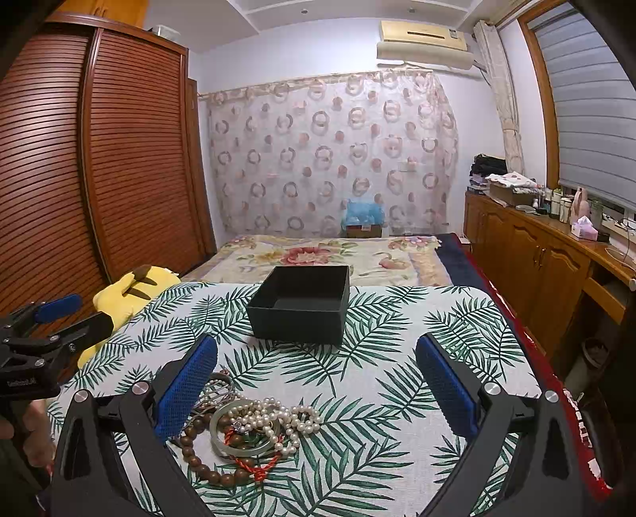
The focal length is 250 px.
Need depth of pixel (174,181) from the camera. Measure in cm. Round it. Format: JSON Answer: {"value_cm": 112}
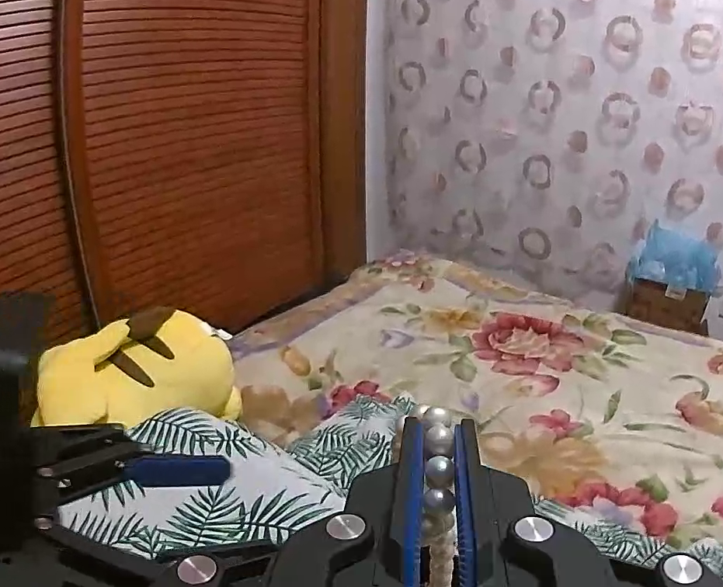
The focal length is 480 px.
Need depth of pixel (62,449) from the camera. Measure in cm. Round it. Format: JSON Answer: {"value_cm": 20}
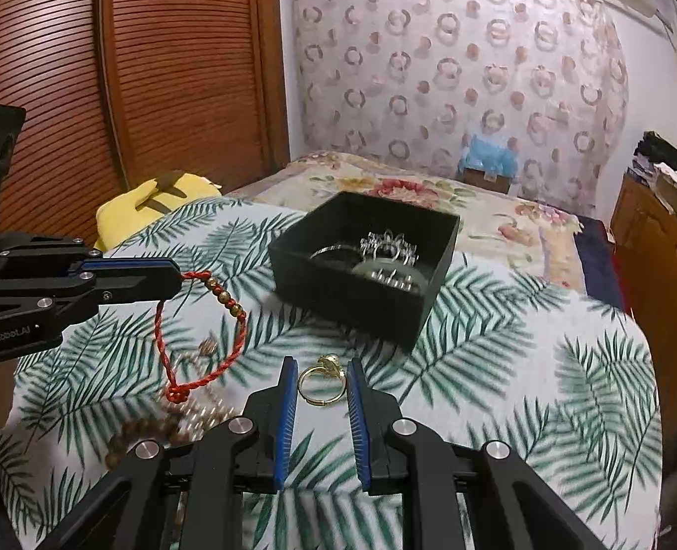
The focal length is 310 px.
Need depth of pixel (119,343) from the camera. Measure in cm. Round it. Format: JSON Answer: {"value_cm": 23}
